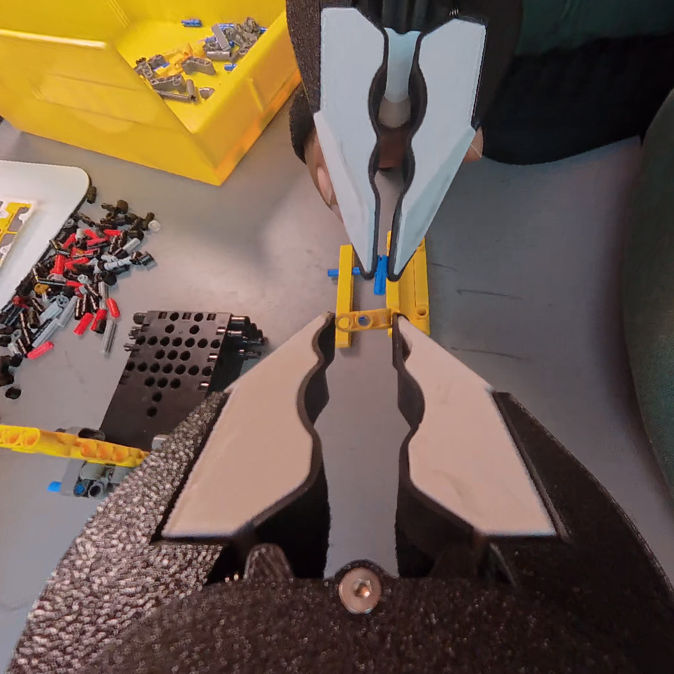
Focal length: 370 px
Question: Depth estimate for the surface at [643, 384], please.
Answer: 149 millimetres.

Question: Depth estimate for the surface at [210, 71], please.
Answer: 365 millimetres.

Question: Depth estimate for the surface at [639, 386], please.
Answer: 151 millimetres.

